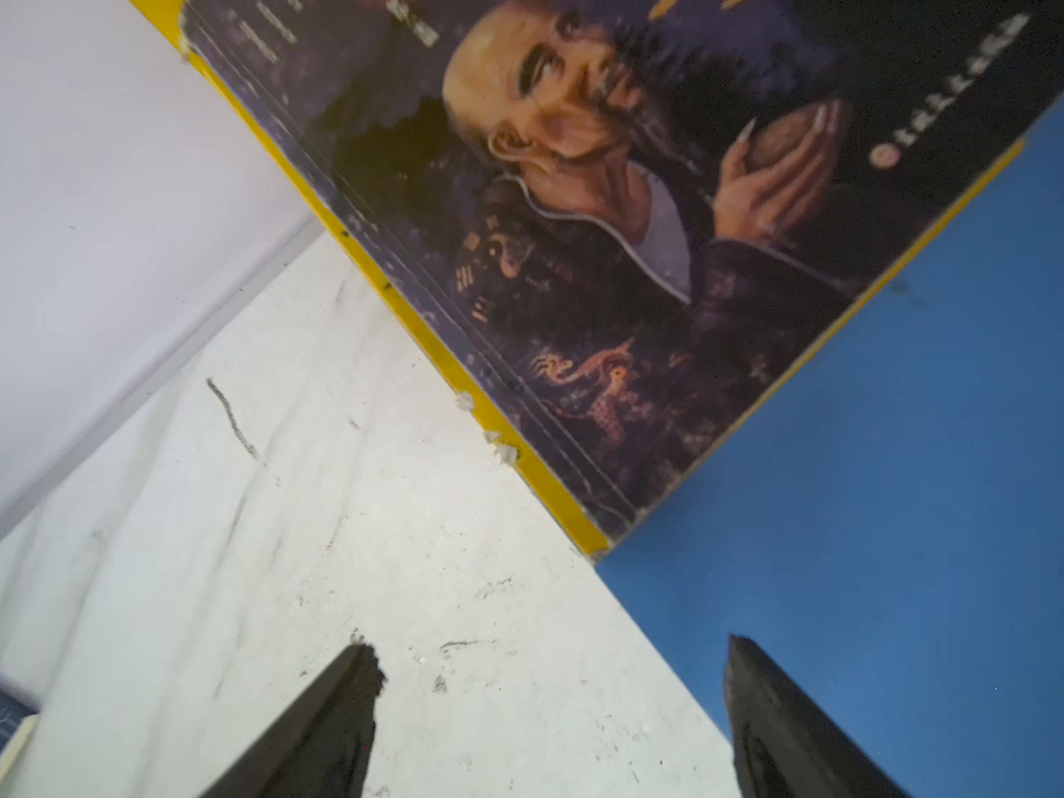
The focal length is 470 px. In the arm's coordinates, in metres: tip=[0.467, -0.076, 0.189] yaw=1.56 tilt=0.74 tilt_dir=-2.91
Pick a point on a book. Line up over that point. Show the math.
Book: at (622, 190)
Going straight down, the gripper lands at: (606, 576)
Offset right in the picture ≈ 0.021 m
Offset up in the picture ≈ 0.096 m
Picture right, in the arm's axes = (cos(yaw), sin(yaw)) = (cos(1.56), sin(1.56)) = (0.011, 1.000)
Picture up, in the arm's axes = (-sin(yaw), cos(yaw)) = (-1.000, 0.011)
Move = offset right × picture right + offset up × picture up = 0.021 × (0.011, 1.000) + 0.096 × (-1.000, 0.011) = (-0.096, 0.022) m
Target = tip + move = (0.467, -0.076) + (-0.096, 0.022) = (0.371, -0.054) m
Distance to move = √((-0.096)² + 0.022²) = 0.098 m
Lined up before moving (within 0.02 m)? 0.098 ≥ 0.02, so no
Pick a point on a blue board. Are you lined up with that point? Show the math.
Blue board: at (943, 525)
Going straight down, the gripper lands at: (606, 576)
Offset right in the picture ≈ 0.092 m
Offset up in the picture ≈ 0.024 m
Picture right, in the arm's axes = (cos(yaw), sin(yaw)) = (cos(1.56), sin(1.56)) = (0.011, 1.000)
Picture up, in the arm's axes = (-sin(yaw), cos(yaw)) = (-1.000, 0.011)
Move = offset right × picture right + offset up × picture up = 0.092 × (0.011, 1.000) + 0.024 × (-1.000, 0.011) = (-0.023, 0.092) m
Target = tip + move = (0.467, -0.076) + (-0.023, 0.092) = (0.444, 0.016) m
Distance to move = √((-0.023)² + 0.092²) = 0.095 m
Lined up (within 0.02 m)? 0.095 ≥ 0.02, so no
